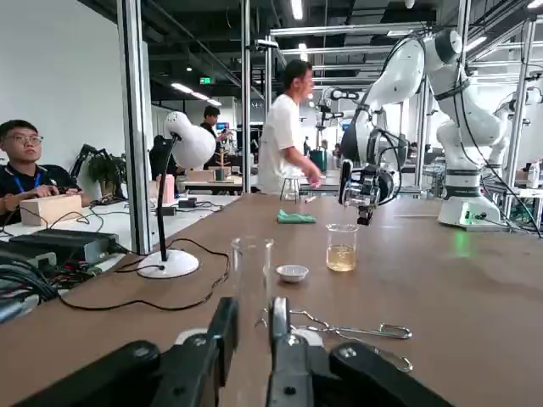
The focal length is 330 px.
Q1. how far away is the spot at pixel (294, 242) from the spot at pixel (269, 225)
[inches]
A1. 9.7

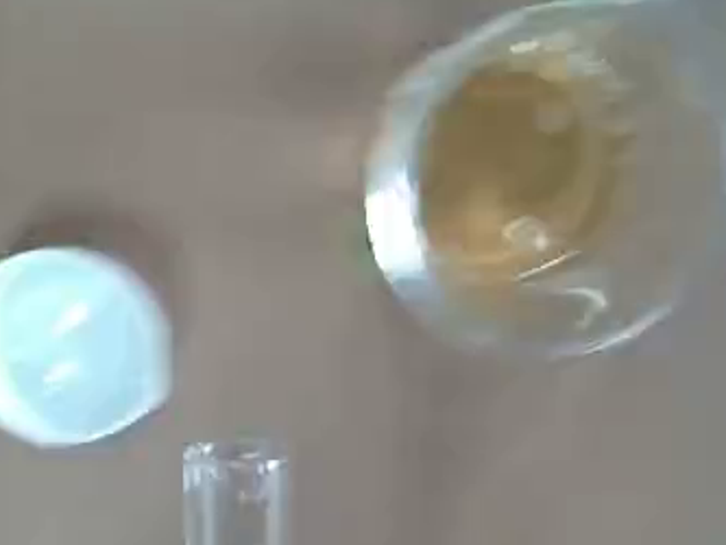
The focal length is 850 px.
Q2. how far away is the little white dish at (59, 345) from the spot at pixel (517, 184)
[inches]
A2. 6.2

